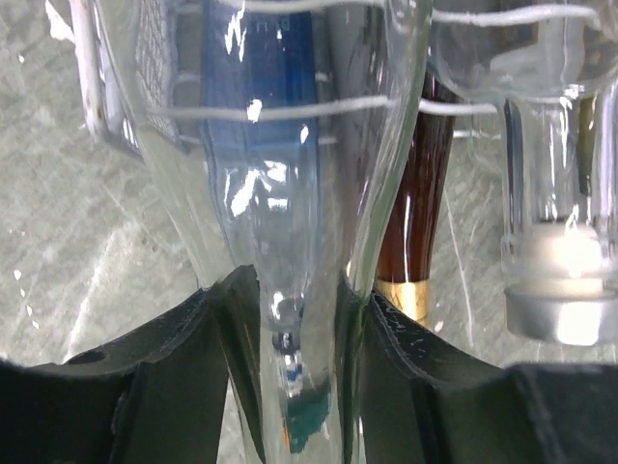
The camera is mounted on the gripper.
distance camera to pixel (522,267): 12.6 centimeters
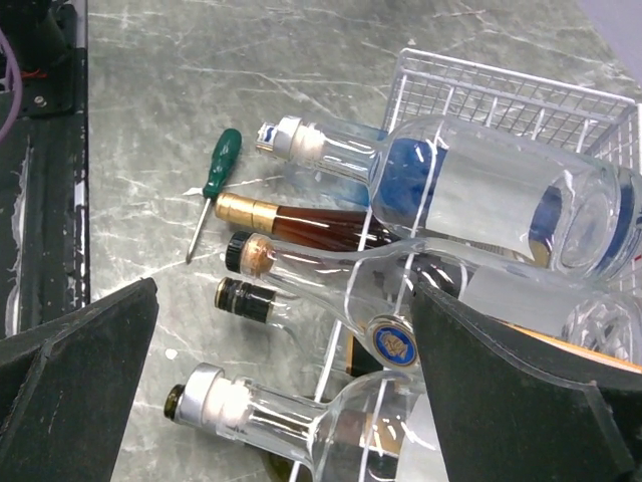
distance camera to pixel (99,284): 42.1 centimeters
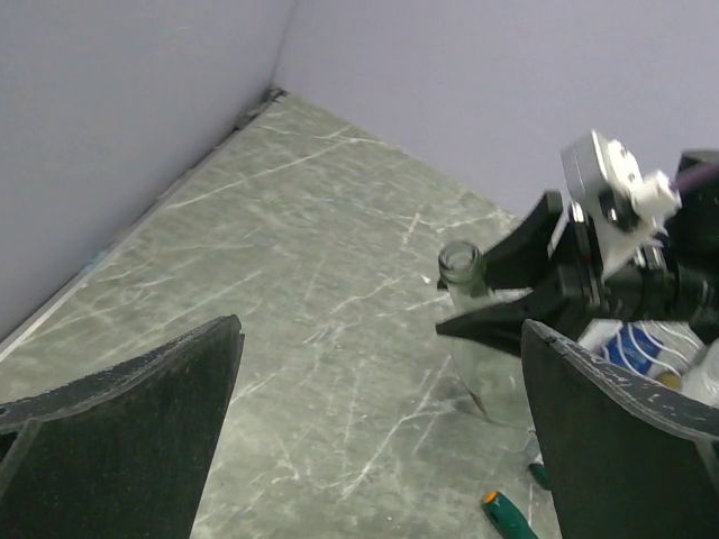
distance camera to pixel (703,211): 29.5 centimeters
